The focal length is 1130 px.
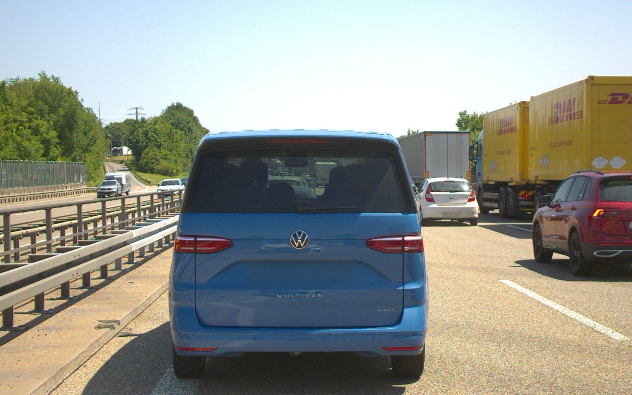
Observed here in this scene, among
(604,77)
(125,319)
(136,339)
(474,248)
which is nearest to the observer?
(136,339)

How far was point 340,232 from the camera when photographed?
7.71m

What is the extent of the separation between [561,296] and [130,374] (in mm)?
7392

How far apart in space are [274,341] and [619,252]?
10.1m

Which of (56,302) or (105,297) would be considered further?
(105,297)

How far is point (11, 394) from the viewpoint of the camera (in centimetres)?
754

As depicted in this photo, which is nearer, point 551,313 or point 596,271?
point 551,313

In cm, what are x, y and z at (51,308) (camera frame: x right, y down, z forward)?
(-278, 121, 1196)

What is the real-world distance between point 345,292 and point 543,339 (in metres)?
3.63

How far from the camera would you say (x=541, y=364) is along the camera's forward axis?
9.35 m

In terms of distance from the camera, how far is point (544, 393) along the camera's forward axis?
8102 mm

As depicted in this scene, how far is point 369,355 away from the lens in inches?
301

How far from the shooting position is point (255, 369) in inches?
322

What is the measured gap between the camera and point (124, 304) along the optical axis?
12.8m

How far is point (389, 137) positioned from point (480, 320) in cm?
431

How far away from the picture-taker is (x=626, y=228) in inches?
650

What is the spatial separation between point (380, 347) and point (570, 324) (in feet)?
15.3

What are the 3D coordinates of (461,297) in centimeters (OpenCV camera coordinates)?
(190, 133, 1451)

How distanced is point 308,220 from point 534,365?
2703 mm

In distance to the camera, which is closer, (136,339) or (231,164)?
(231,164)

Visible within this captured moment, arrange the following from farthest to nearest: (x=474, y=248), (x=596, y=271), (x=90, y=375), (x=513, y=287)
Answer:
(x=474, y=248) → (x=596, y=271) → (x=513, y=287) → (x=90, y=375)

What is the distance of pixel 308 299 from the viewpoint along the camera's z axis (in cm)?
770

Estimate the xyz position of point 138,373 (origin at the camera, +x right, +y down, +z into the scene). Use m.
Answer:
(-1.37, 1.40, 8.81)
